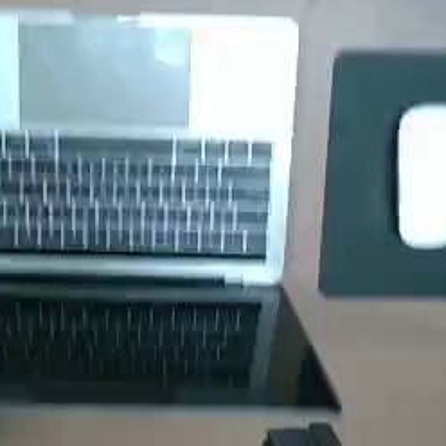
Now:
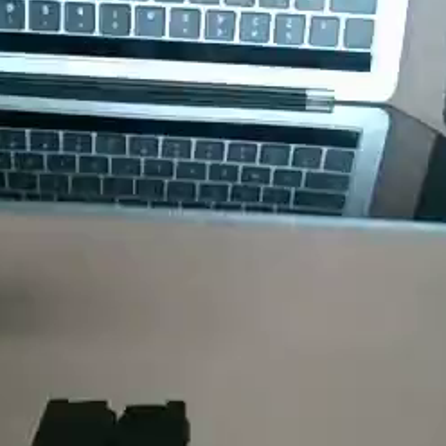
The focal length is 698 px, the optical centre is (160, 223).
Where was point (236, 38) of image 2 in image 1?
[176, 248]
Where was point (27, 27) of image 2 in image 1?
[40, 245]
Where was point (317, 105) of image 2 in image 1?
[232, 288]
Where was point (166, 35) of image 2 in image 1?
[130, 247]
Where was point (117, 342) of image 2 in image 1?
[104, 444]
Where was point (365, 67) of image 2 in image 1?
[262, 262]
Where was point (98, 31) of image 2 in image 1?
[85, 247]
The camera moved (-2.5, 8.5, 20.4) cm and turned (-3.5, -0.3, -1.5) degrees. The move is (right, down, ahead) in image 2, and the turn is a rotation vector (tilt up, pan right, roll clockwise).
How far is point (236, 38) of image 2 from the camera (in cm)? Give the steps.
In image 1: (176, 248)
Lens distortion: small
With the camera's turn undone = (176, 248) rotated by (3.5, 0.3, 1.5) degrees = (180, 206)
Shift in y = 206 − 38 = 168 px
Pixels from centre = 206 − 223 = -17 px
Depth = (focal length × move down − pixels from centre × move ahead) / shift = (698 × 8.5 − (-17) × 20.4) / 168 = (5933 − (-346.8)) / 168 = 6279.8 / 168 = 37.4 cm
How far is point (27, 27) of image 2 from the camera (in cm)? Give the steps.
In image 1: (40, 245)
Lens distortion: small
With the camera's turn undone = (40, 245) rotated by (3.5, 0.3, 1.5) degrees = (44, 199)
Shift in y = 199 − 27 = 172 px
Pixels from centre = 199 − 223 = -24 px
Depth = (focal length × move down − pixels from centre × move ahead) / shift = (698 × 8.5 − (-24) × 20.4) / 172 = (5933 − (-489.6)) / 172 = 6422.6 / 172 = 37.3 cm
